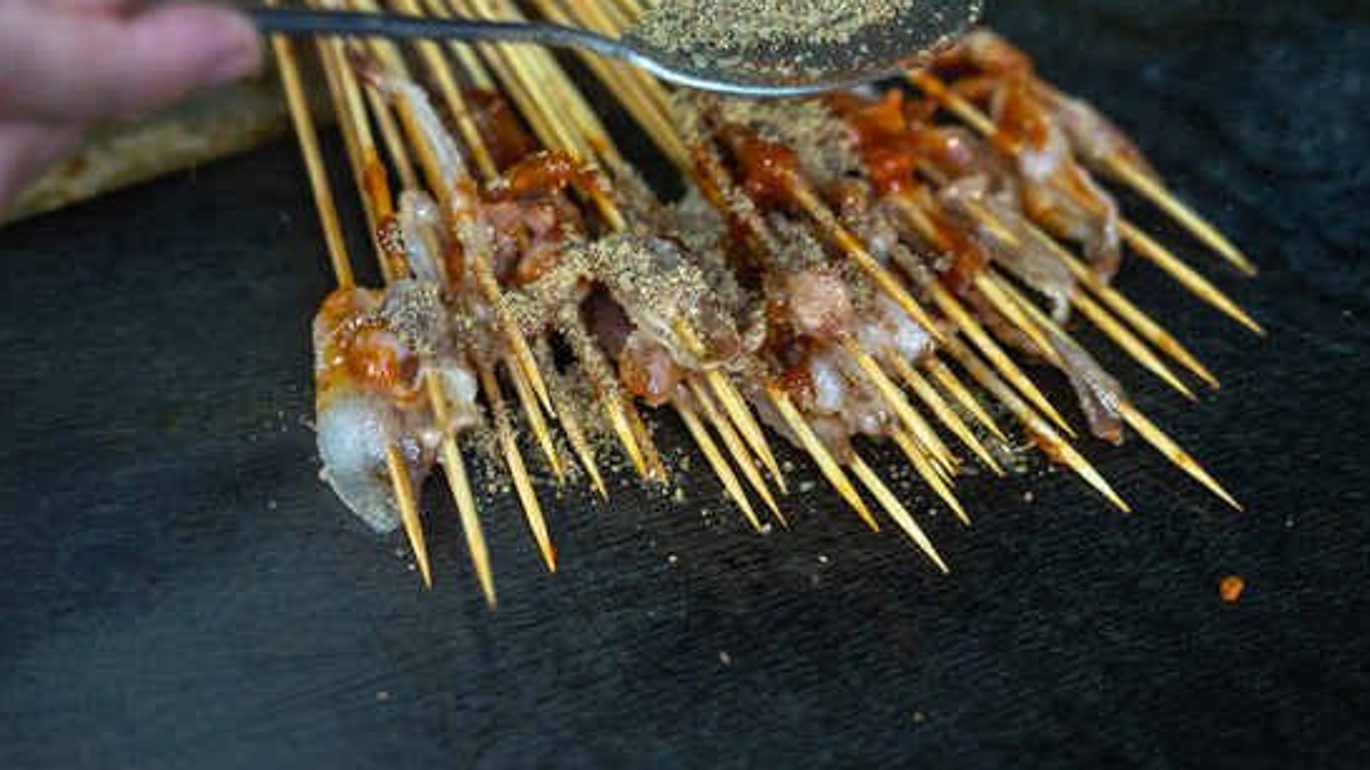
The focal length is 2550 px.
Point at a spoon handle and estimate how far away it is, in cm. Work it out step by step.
Pixel: (420, 28)
Edges: (237, 8), (623, 46)
Size in pixels = sqrt((623 - 237)**2 + (46 - 8)**2) = 388 px
True size ~ 6.0 cm
Depth = focal length * true size / size in pixels = 2550 * 6.0 / 388 = 39.4 cm
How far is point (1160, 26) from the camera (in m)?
0.49
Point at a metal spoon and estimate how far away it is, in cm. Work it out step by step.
Pixel: (691, 68)
Edges: (237, 6), (962, 36)
Size in pixels = sqrt((962 - 237)**2 + (36 - 6)**2) = 726 px
True size ~ 12.2 cm
Depth = focal length * true size / size in pixels = 2550 * 12.2 / 726 = 42.9 cm
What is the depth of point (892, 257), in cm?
43.7
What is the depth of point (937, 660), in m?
0.40
